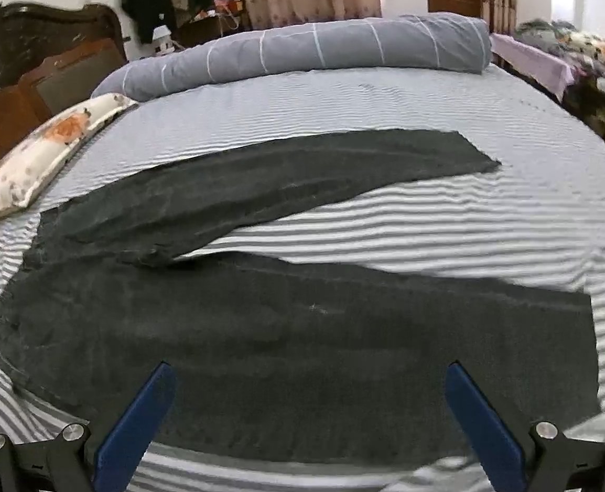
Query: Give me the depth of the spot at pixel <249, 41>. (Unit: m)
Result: 0.990 m
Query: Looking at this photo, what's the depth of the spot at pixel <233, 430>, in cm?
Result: 23.8 cm
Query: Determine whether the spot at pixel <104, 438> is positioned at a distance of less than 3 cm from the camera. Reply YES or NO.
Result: NO
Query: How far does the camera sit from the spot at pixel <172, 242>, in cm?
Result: 40.4 cm
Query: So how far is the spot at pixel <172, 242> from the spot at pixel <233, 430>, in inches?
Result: 10.2 in
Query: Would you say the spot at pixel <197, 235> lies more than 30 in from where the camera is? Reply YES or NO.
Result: NO
